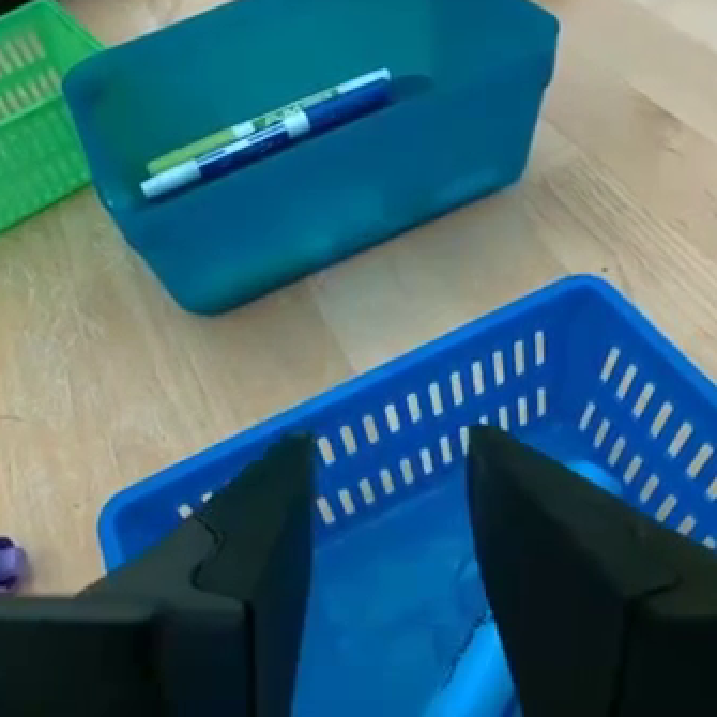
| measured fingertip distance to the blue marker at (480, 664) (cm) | 10.5 |
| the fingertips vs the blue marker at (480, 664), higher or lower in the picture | higher |
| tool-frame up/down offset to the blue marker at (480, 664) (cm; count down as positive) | 8.9 |
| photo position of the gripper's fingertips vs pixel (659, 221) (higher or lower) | lower |
